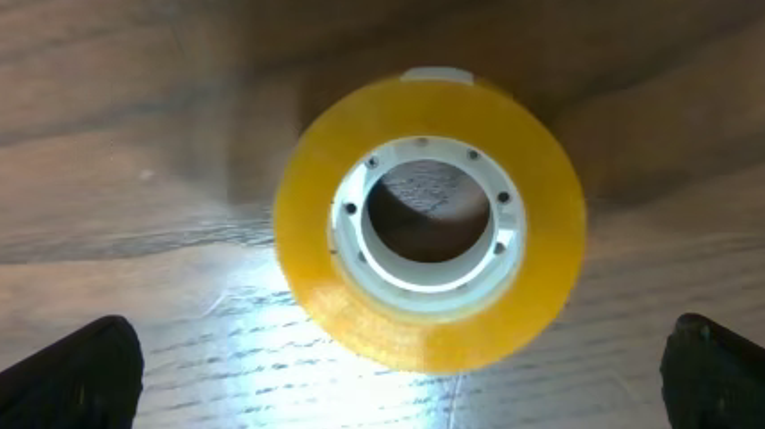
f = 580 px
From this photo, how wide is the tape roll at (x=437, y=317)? Roughly 55 millimeters.
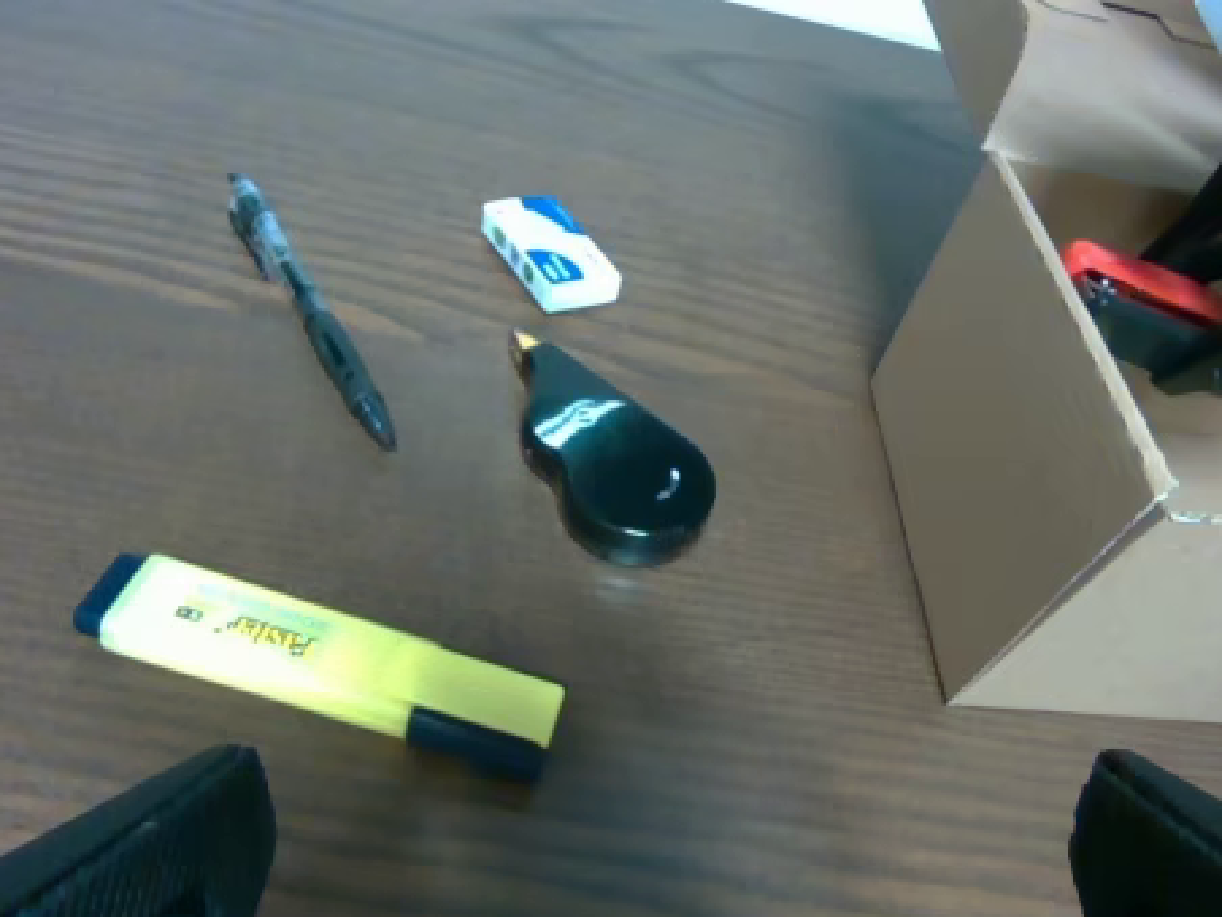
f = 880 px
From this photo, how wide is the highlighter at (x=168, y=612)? Roughly 23 millimeters.
